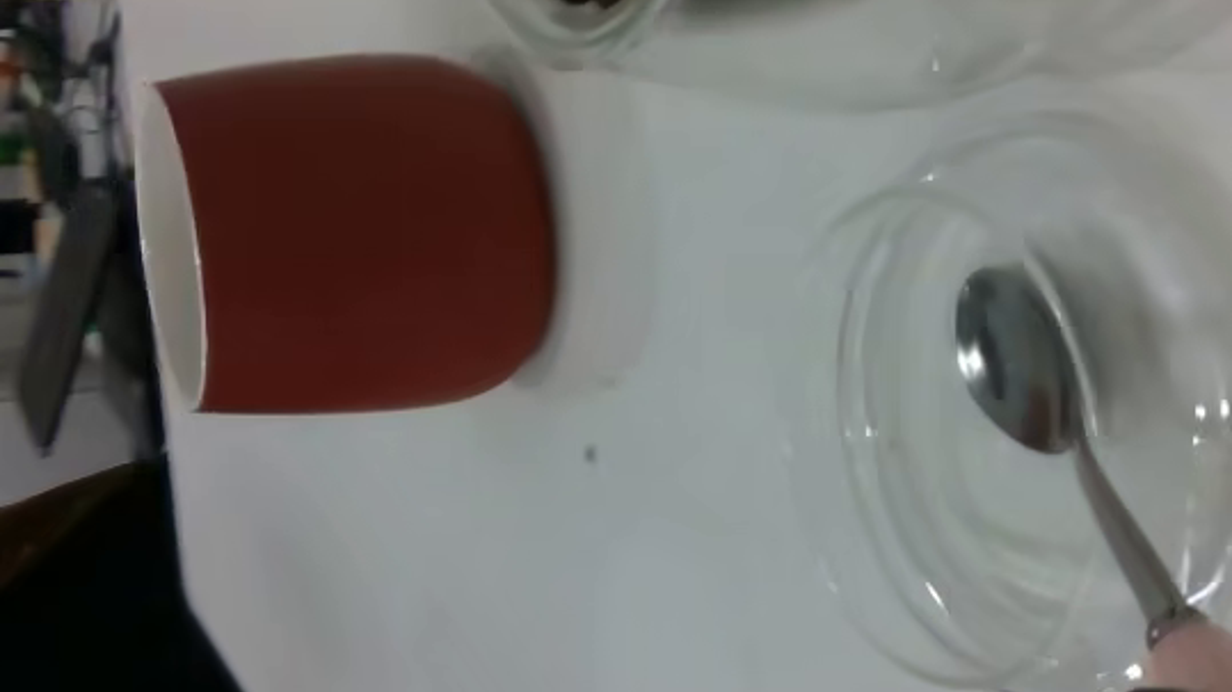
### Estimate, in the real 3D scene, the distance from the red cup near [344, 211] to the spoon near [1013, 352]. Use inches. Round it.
Around 7 in

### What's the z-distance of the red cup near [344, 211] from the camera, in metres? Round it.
Around 0.33 m

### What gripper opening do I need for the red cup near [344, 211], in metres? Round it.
Around 0.11 m

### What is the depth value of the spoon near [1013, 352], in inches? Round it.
Around 8 in

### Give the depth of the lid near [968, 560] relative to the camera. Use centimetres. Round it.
Around 24 cm

